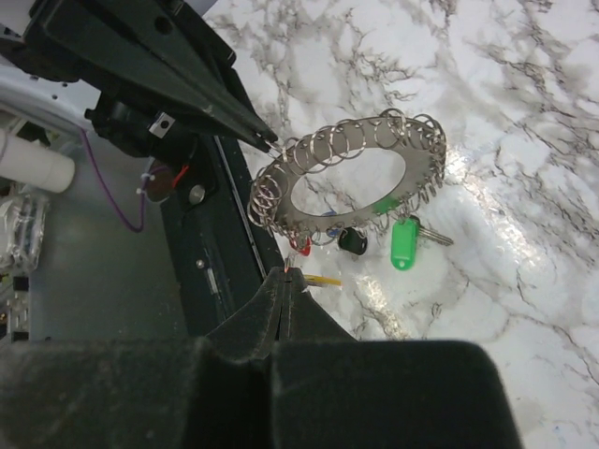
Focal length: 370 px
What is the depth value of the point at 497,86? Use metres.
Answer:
0.347 metres
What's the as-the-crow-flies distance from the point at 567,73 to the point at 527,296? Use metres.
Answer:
0.199 metres
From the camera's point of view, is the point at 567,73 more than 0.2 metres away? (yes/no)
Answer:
yes
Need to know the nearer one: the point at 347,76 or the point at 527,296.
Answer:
the point at 527,296
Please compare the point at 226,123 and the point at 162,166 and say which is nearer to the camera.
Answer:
the point at 226,123
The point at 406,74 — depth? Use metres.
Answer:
0.402 metres
